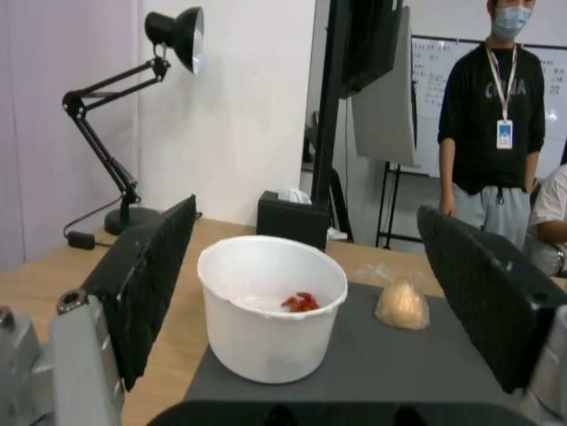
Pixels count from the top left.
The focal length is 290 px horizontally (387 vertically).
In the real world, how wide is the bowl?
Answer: Around 0.19 m
